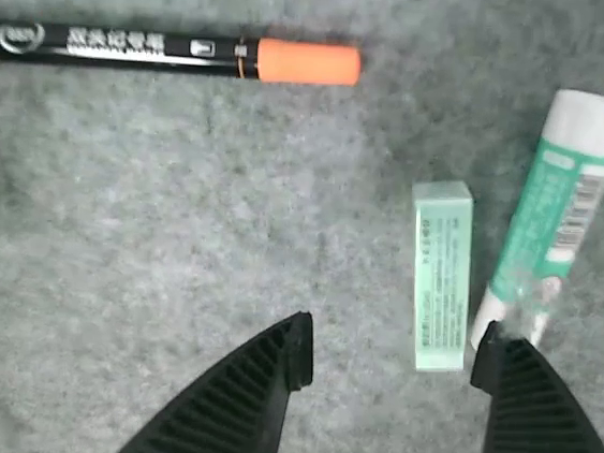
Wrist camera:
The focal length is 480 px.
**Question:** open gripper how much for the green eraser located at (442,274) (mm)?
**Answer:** 17 millimetres

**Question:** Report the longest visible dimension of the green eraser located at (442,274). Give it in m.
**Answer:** 0.06 metres

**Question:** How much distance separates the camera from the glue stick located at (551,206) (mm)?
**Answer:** 135 millimetres

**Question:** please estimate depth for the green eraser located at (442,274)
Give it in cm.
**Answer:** 15 centimetres

